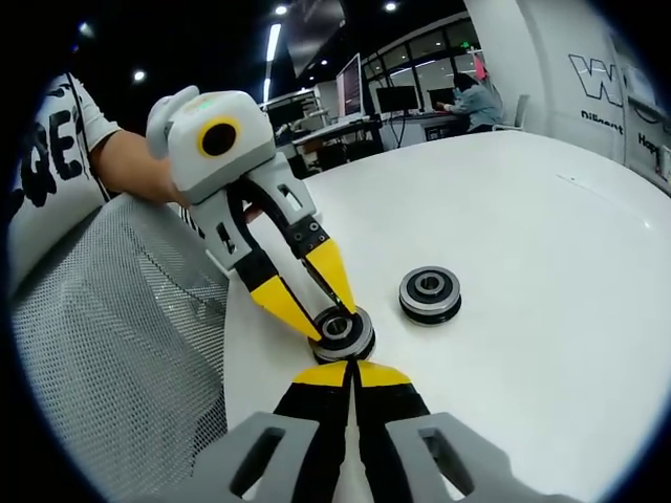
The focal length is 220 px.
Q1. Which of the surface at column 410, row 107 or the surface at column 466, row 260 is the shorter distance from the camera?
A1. The surface at column 466, row 260 is closer to the camera.

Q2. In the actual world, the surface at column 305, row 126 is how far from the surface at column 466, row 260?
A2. 405.5cm

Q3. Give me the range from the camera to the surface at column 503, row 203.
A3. The depth is 22.5cm.

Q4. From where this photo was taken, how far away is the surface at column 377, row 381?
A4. 8.0cm from the camera.

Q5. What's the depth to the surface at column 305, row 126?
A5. Approximately 339.3cm.

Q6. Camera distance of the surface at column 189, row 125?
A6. Approximately 8.0cm.

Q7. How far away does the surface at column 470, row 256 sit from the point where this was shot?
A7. About 17.3cm.

